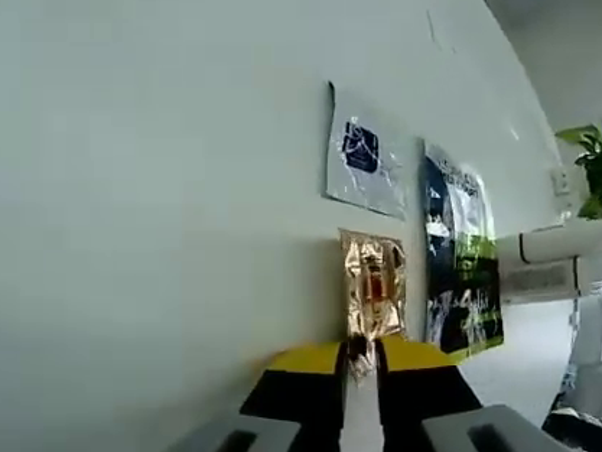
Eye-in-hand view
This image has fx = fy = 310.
| the white table at [127, 153] distance from the spot at pixel [286, 107] (cm) | 7.2 |
| true distance the spot at pixel [410, 257] to the dark green sachet at [462, 267] (cm) | 5.7 |
| spatial distance the silvery white sachet at [361, 153] to the small gold sachet at [371, 277] (cm) | 6.5 |
| viewer distance to the spot at pixel [399, 213] (cm) | 16.5 |
| Euclidean distance the spot at pixel [201, 295] to the spot at pixel [452, 288] (cm) | 15.7 |
